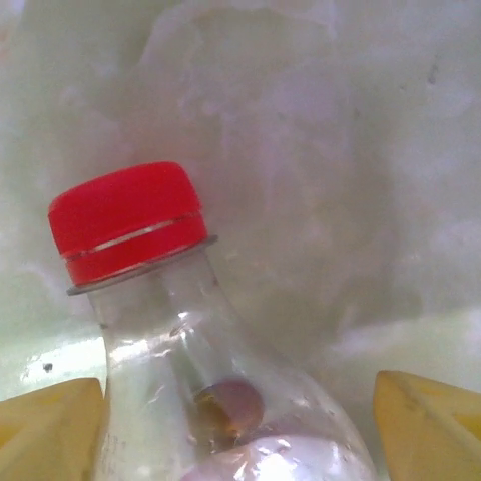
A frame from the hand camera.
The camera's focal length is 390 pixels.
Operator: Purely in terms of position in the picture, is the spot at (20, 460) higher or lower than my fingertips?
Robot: lower
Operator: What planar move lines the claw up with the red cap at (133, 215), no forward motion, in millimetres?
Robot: left: 20 millimeters, up: 46 millimeters
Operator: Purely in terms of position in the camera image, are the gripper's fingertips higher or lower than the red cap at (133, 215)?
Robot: lower
